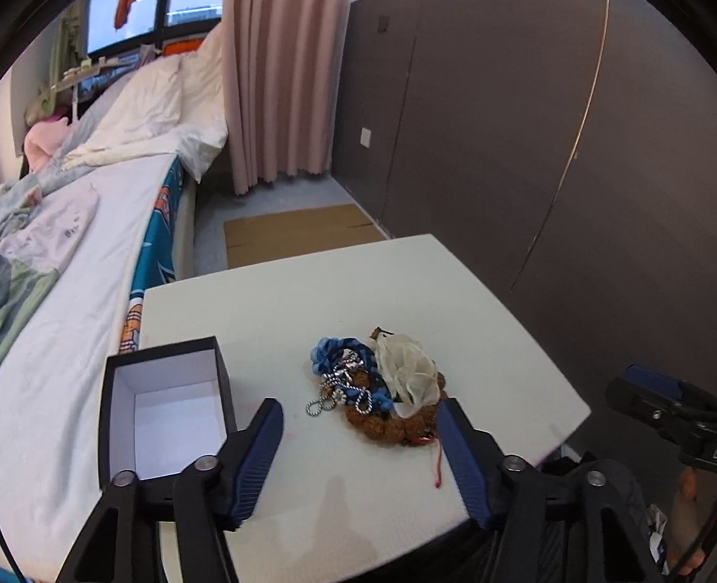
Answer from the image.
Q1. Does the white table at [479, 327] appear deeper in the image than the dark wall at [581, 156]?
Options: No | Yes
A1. No

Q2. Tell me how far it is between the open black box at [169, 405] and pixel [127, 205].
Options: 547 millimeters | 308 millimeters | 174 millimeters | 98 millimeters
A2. 547 millimeters

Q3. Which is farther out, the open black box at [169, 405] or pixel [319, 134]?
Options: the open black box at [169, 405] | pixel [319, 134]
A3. pixel [319, 134]

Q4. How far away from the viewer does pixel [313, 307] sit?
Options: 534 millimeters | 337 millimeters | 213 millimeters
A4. 337 millimeters

